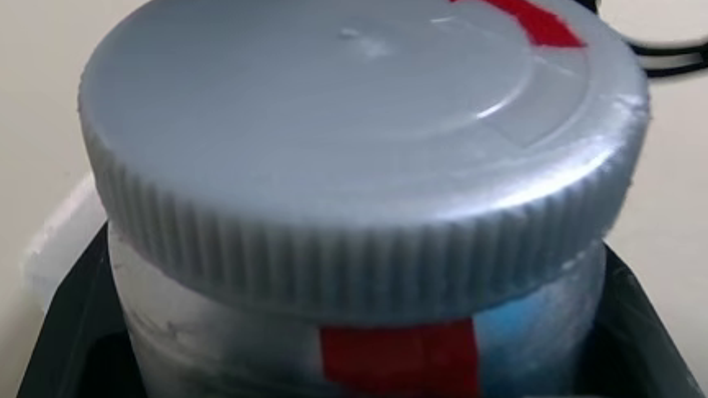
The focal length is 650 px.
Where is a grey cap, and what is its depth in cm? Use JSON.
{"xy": [354, 138], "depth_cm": 5.9}
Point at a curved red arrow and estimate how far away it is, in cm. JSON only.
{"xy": [548, 31], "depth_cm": 7.4}
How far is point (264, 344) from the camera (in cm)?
6.3
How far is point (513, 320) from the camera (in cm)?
6.4
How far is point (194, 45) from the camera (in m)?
0.07
